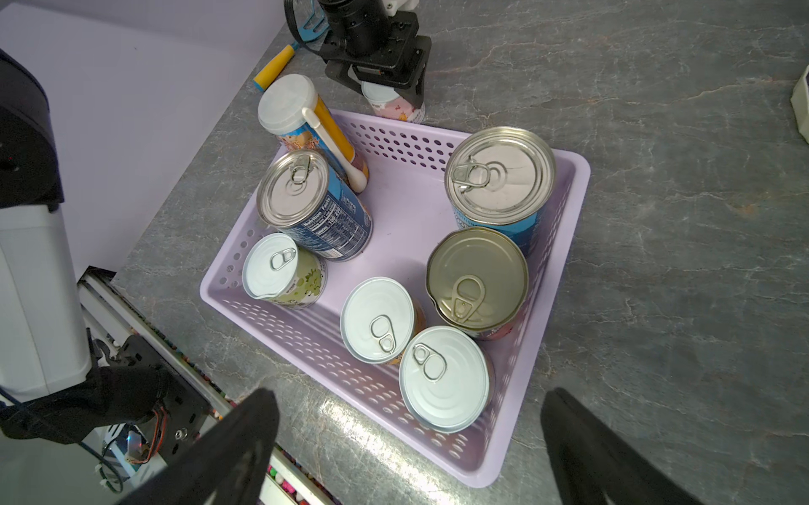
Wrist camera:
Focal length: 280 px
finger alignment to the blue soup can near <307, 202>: 0.097 metres left / 0.001 metres up
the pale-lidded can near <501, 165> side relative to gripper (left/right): Right
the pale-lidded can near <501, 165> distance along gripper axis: 0.168 metres
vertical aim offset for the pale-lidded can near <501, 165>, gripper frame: 0.040 metres up
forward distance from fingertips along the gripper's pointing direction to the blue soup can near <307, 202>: 0.200 metres
